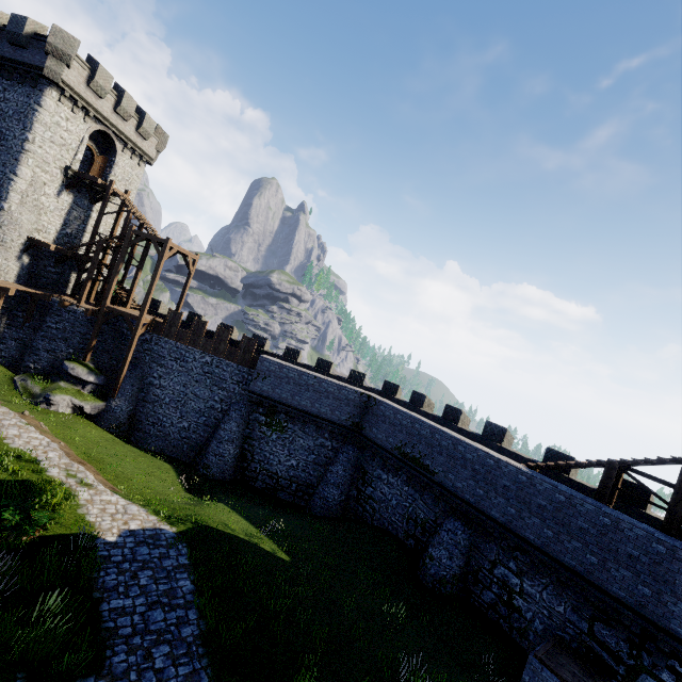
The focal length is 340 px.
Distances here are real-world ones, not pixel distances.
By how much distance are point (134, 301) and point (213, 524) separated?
2067 cm

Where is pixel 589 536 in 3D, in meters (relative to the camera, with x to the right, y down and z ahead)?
(9.33, 7.33, 12.79)

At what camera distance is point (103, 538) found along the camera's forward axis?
11.9m

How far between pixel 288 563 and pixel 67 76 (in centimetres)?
3330

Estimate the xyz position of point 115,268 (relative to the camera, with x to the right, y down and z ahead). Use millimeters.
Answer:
(-16183, -5241, 24484)

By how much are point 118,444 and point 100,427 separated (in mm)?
2564

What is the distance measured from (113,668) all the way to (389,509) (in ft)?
48.2

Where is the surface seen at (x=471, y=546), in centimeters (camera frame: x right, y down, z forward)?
(621, 977, 1623)

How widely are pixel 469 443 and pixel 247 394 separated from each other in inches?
580

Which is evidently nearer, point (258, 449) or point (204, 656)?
point (204, 656)

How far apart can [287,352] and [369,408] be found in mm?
9089

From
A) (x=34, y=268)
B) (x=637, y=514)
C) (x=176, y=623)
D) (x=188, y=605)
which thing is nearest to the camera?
(x=176, y=623)

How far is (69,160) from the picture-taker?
2580 cm

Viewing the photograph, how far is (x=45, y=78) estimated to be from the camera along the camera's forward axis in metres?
22.9

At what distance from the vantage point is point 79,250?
86.0 feet

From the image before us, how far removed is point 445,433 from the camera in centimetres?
1816

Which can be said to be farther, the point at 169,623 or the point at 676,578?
the point at 676,578

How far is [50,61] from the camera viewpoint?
22422 mm

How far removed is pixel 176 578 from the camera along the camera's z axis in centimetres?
1134

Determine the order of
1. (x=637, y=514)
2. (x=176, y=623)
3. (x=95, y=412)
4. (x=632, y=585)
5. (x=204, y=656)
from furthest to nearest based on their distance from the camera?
(x=95, y=412) > (x=637, y=514) > (x=632, y=585) > (x=176, y=623) > (x=204, y=656)

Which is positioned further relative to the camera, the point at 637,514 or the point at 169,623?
the point at 637,514

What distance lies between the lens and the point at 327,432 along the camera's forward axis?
23.7 m

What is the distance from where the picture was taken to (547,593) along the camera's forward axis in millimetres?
13680
